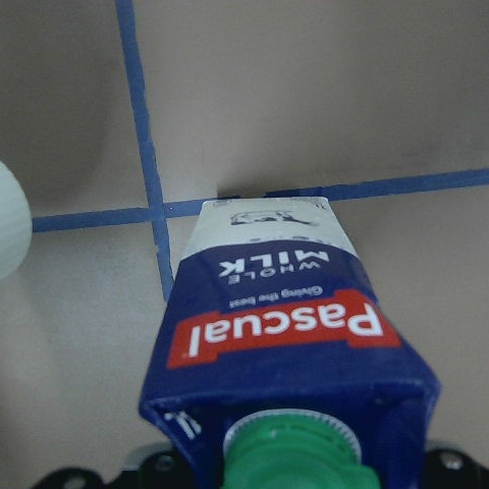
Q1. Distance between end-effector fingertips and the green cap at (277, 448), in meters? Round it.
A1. The green cap at (277, 448) is 0.06 meters away.

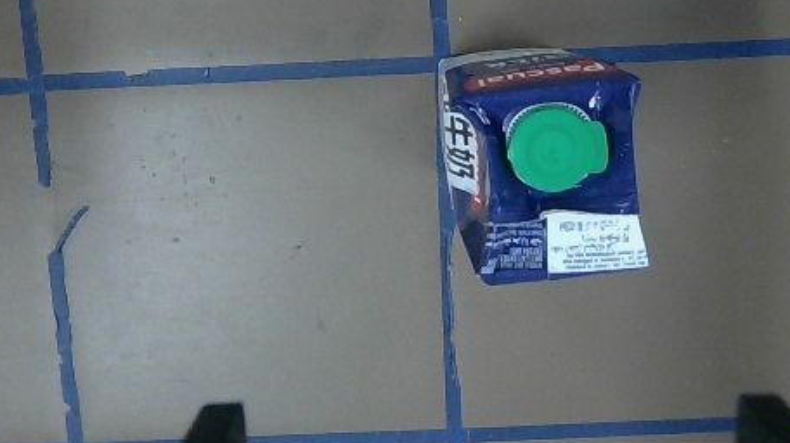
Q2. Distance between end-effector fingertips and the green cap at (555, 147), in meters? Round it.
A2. The green cap at (555, 147) is 0.15 meters away.

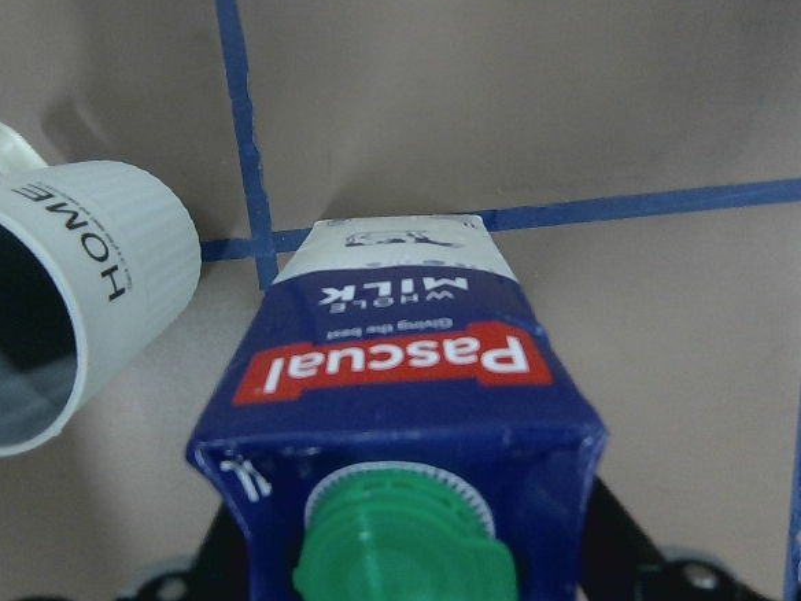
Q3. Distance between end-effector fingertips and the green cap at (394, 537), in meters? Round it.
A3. The green cap at (394, 537) is 0.06 meters away.

